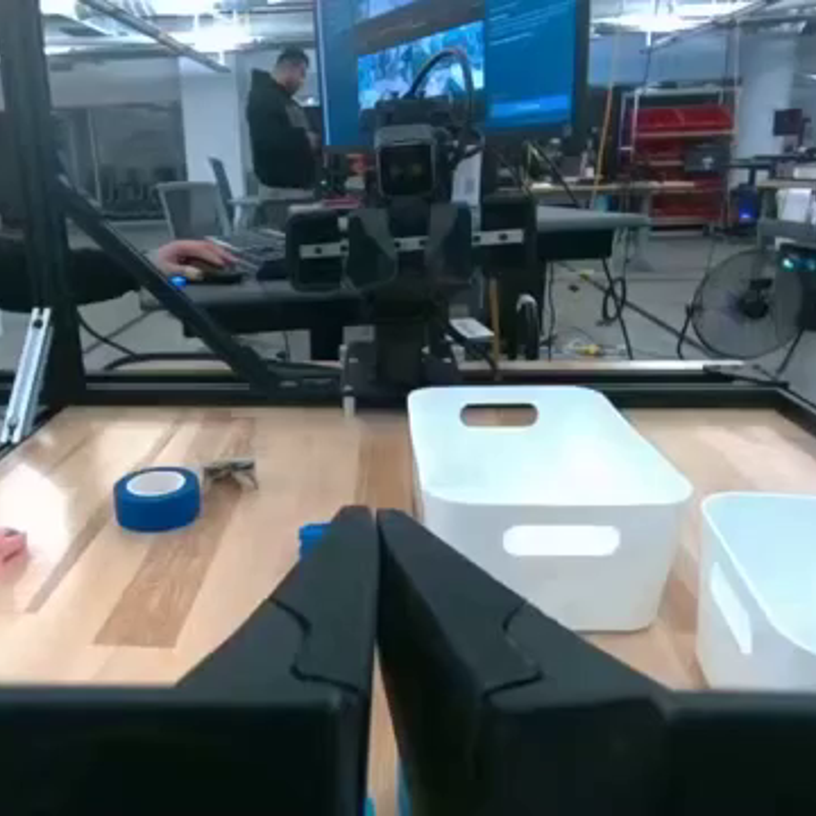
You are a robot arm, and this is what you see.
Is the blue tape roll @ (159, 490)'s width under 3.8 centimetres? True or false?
false

